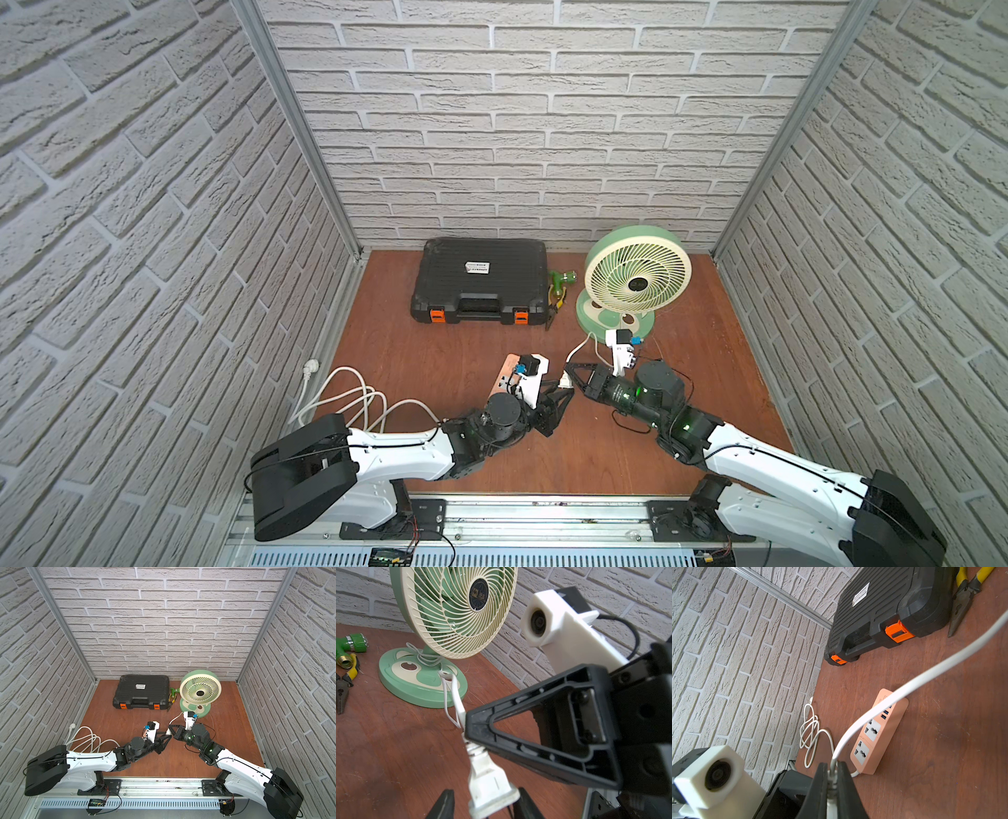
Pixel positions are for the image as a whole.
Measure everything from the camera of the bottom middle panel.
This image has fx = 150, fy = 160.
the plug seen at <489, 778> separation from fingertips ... 16 mm.
